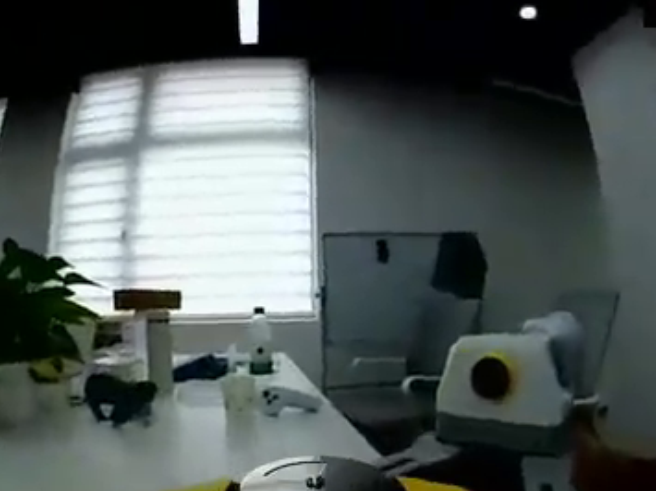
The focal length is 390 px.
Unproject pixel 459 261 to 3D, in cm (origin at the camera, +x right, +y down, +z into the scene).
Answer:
(73.7, 7.2, 210.5)

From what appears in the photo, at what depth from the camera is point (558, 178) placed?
2.58 m

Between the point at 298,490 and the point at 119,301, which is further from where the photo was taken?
the point at 119,301

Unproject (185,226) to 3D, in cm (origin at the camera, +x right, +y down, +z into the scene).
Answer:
(-84.6, -13.5, 222.2)

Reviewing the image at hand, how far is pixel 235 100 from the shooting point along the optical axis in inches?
94.77

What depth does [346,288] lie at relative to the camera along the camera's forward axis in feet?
6.62

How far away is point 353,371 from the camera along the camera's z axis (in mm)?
1935

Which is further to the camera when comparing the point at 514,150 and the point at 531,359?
the point at 514,150

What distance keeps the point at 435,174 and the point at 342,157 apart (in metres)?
0.59

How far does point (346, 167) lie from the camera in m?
2.36

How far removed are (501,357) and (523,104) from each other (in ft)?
10.12

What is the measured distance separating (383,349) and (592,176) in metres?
2.34

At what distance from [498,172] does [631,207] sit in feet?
3.31

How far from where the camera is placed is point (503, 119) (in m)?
2.58

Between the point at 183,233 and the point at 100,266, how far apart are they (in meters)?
0.57

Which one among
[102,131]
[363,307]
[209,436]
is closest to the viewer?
[209,436]

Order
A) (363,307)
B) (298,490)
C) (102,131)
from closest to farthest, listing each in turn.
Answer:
(298,490) → (363,307) → (102,131)

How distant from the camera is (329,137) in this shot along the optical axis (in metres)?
2.39

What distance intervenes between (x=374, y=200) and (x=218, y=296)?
1082 mm

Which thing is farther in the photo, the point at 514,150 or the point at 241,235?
the point at 514,150

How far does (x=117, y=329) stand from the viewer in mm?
1537

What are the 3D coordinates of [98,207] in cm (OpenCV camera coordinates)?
(-143.6, -29.3, 215.4)

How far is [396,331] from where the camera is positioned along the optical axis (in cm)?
199.6
